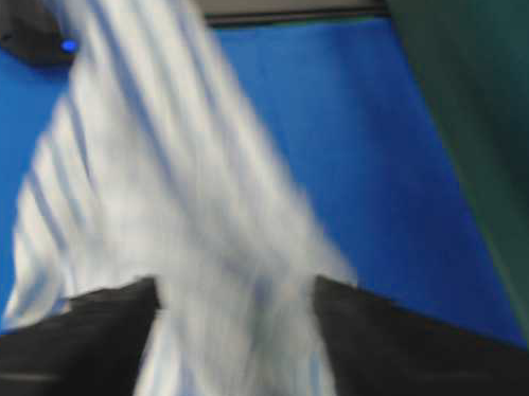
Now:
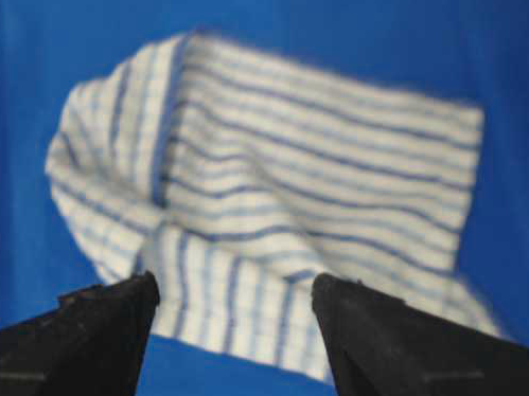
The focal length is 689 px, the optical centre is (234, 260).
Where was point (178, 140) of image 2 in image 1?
hidden
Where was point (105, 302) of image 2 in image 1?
on the gripper
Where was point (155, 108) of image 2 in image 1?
hidden
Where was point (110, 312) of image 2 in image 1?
on the gripper
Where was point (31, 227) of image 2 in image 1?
out of view
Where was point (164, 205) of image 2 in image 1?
hidden
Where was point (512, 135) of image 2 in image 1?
hidden
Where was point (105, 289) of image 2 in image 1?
on the gripper
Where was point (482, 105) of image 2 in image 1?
hidden
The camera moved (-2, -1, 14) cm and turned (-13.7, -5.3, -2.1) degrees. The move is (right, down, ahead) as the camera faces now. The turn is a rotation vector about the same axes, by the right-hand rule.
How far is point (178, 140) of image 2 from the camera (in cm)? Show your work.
In image 1: hidden, so can't triangulate
Depth by eye ≈ 38.3 cm
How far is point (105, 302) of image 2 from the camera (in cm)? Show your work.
In image 1: it moves with the camera, so can't triangulate
Depth by eye ≈ 12.3 cm
